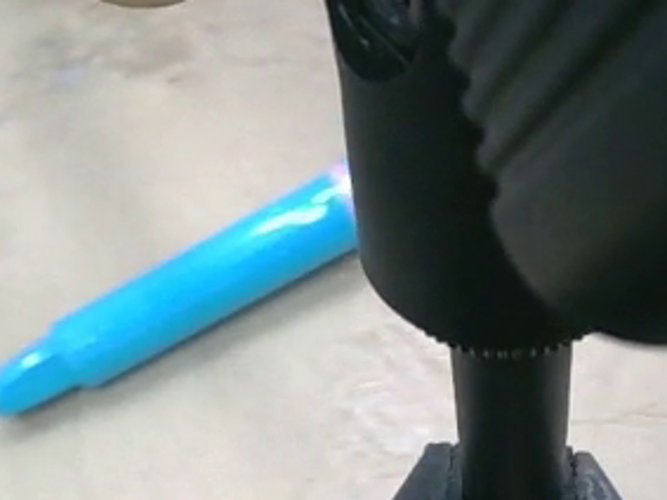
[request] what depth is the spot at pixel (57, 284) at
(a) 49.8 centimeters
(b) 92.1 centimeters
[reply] (a) 49.8 centimeters
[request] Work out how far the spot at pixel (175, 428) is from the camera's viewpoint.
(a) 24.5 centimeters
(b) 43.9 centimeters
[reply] (b) 43.9 centimeters
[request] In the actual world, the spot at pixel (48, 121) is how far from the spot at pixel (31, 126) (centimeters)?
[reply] 0.9 centimeters
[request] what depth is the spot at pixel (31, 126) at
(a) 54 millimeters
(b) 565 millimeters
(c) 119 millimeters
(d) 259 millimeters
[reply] (b) 565 millimeters
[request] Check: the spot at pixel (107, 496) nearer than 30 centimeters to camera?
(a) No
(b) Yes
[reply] (a) No
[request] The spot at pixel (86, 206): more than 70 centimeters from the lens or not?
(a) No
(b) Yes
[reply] (a) No
